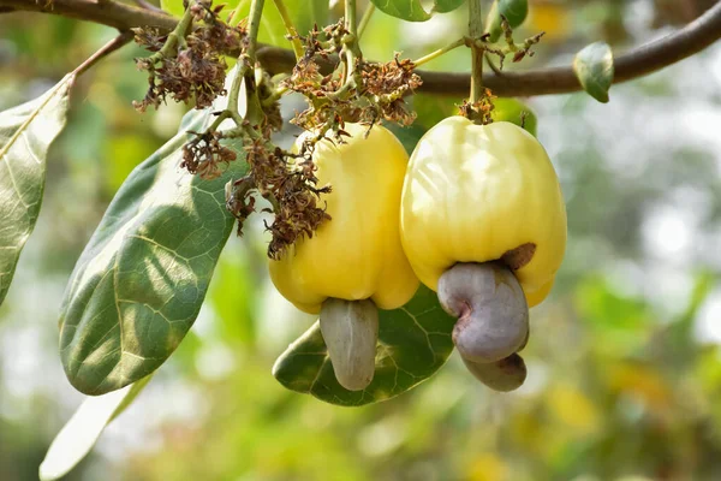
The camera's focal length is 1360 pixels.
### the camera and the green leaf at pixel column 144, row 268 more than 23 cm apart?
Yes.

### Find the distance between the yellow cashew apple at pixel column 352, row 249 and the camera.
46.7 cm.

### What's the depth of point column 212, row 28 in this frame?
47.0 cm.

### The large cashew apple at pixel column 484, row 230 — depth?
44.7 cm.

### Please verify whether the lens is less than 70 cm from the grey cashew nut at pixel column 484, row 310.
Yes.

